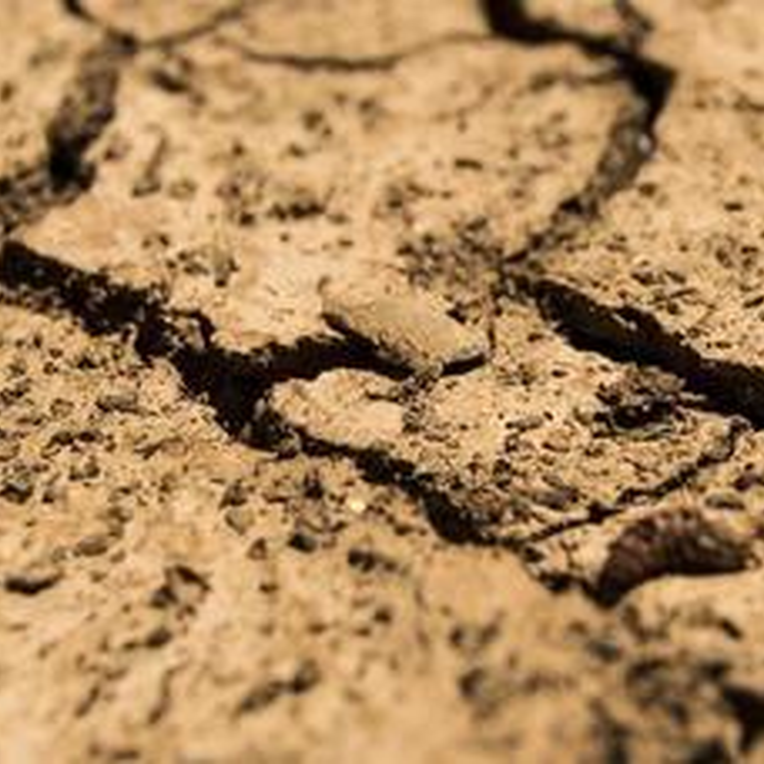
**Question:** From the camera, how far is the small rock at pixel (x=407, y=330)? Reply in plain English.
**Answer:** Looks like 342 mm.

